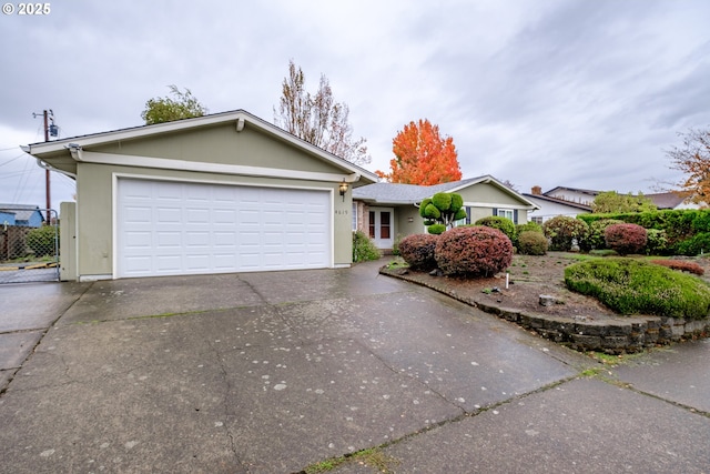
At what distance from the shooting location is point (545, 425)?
236 cm

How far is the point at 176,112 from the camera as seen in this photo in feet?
59.9

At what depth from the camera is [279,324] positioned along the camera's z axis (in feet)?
14.0

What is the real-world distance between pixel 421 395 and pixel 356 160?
20507mm

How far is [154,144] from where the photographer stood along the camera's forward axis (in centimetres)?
747

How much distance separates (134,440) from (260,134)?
7.76m

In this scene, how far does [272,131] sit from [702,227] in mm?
16279

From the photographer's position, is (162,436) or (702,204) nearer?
(162,436)

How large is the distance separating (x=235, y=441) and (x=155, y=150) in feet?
24.6

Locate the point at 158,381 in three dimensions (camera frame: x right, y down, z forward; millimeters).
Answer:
(-1723, 1262, 2748)

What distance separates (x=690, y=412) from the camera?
8.65 feet

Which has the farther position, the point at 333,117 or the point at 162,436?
the point at 333,117

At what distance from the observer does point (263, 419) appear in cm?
229

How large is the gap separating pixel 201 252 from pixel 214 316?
3.95 metres

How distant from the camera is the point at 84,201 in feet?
22.5

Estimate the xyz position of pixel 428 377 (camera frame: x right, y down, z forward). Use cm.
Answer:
(71, 135, 302)

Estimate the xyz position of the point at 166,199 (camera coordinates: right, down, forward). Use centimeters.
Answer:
(-454, -91, 758)

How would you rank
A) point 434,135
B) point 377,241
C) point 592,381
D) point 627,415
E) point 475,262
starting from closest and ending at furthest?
point 627,415, point 592,381, point 475,262, point 377,241, point 434,135

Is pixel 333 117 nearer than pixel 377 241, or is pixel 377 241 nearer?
pixel 377 241

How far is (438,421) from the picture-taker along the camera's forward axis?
2.36m

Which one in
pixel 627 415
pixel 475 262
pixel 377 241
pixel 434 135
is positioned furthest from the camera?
pixel 434 135

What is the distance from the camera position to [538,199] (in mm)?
29625

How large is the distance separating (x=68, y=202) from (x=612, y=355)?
10375mm
